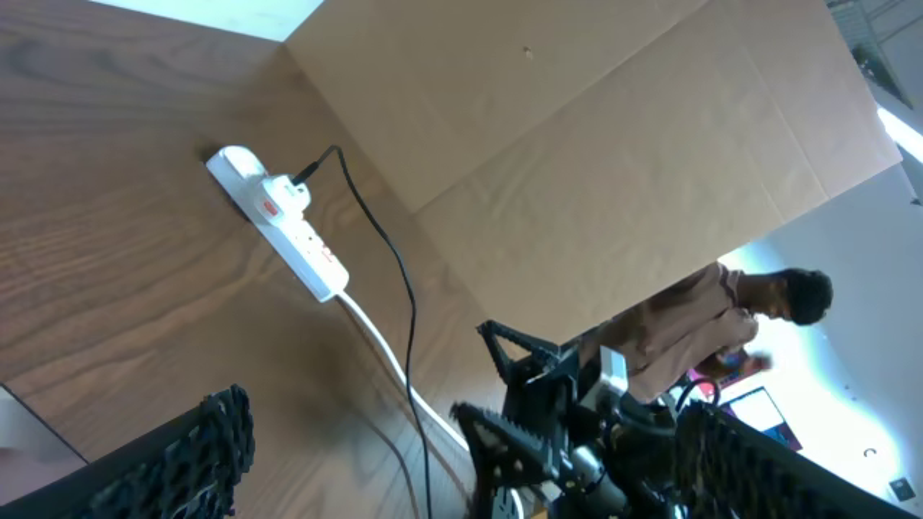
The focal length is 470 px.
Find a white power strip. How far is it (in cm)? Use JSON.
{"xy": [235, 166], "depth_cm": 51.9}
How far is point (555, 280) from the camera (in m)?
0.971
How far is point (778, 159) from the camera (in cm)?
81.9
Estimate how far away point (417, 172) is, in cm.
94.8
